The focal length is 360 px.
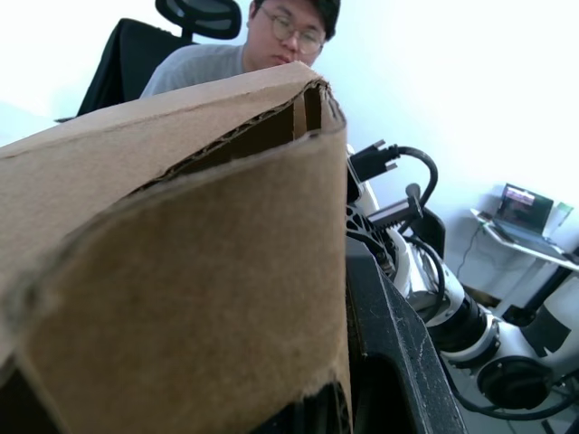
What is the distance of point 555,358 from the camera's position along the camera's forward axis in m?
0.333

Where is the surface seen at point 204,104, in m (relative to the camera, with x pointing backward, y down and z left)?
(-0.071, -0.022, 0.017)

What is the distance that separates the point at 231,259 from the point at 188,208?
0.010 metres

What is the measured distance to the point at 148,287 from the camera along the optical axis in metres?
0.052

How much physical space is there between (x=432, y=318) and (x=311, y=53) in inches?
26.99

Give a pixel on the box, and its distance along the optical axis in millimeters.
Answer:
(182, 254), 54 millimeters

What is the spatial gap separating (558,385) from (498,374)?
52 mm

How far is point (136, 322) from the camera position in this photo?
5.2cm

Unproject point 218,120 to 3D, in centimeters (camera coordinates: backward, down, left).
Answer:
(-6.5, -1.7, 1.3)

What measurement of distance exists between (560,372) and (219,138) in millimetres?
413

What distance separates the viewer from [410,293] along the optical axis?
0.924 ft

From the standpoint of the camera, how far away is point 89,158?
66 mm

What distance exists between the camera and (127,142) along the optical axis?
6.7cm

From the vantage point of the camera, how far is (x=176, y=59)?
0.849m

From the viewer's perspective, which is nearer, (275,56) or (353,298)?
(353,298)

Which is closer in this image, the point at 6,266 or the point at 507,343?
the point at 6,266

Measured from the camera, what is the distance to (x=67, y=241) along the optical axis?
50 millimetres

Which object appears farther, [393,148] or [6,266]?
[393,148]
